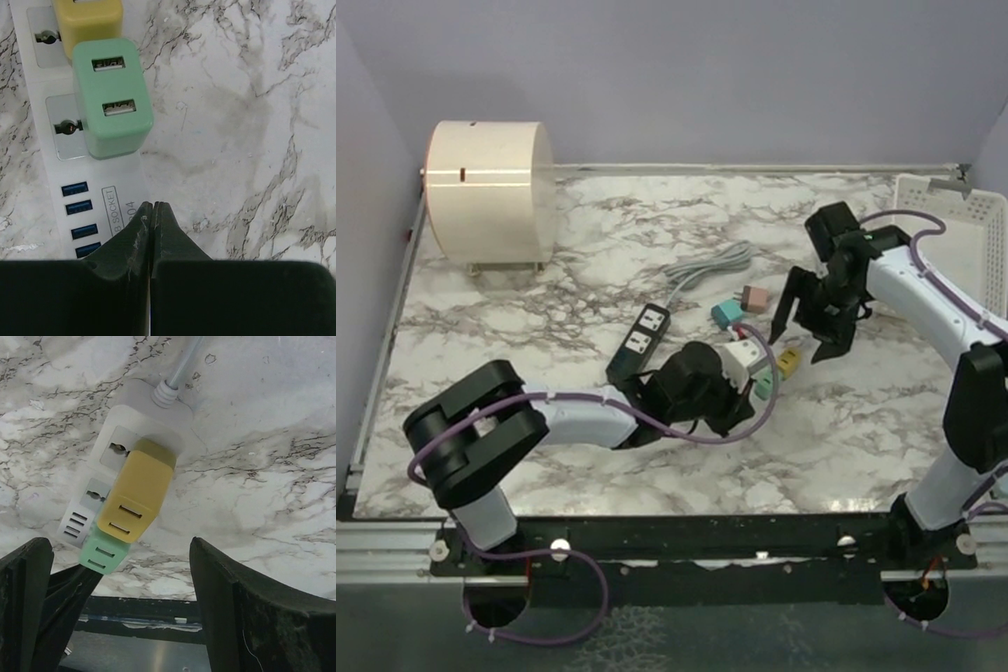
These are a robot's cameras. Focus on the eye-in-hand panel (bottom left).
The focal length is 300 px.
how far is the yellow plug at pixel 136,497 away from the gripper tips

Approx. 2.5 centimetres.

